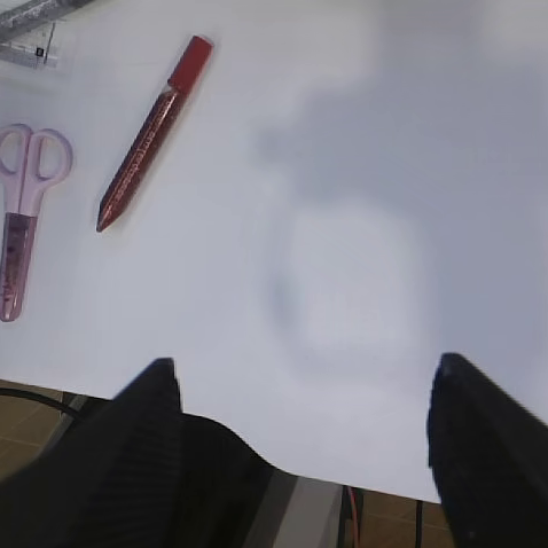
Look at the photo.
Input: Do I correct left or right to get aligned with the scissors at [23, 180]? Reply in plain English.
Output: The lateral correction needed for the scissors at [23, 180] is to the left.
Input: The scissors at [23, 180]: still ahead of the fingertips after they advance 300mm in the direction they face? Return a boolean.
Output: False
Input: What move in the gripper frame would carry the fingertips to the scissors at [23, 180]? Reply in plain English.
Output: The fingertips will meet the scissors at [23, 180] after a gripper-frame move of 169mm to the left, 31mm down and 245mm forward.
